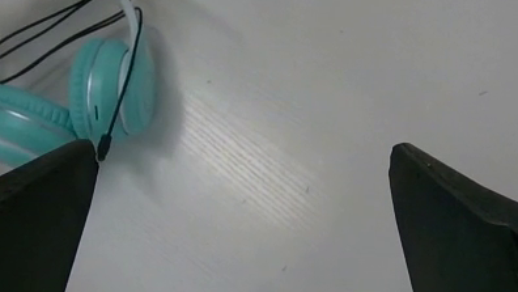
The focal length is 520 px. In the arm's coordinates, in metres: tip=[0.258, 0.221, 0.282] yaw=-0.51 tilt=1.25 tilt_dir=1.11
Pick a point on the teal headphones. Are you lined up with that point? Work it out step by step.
Teal headphones: pixel (17, 126)
Spot straight below the gripper: (305, 238)
Offset right in the image: about -0.199 m
Offset up in the image: about 0.071 m
Image right, in the arm's axes = (cos(yaw), sin(yaw)) = (cos(-0.51), sin(-0.51)) = (0.873, -0.488)
Image up, in the arm's axes = (-sin(yaw), cos(yaw)) = (0.488, 0.873)
Move = offset right * image right + offset up * image up = -0.199 * (0.873, -0.488) + 0.071 * (0.488, 0.873) = (-0.139, 0.159) m
Target = tip + move = (0.258, 0.221) + (-0.139, 0.159) = (0.119, 0.380) m
Distance to move = sqrt((-0.139)^2 + 0.159^2) = 0.211 m
Lined up (within 0.02 m)? 0.211 >= 0.02, so no
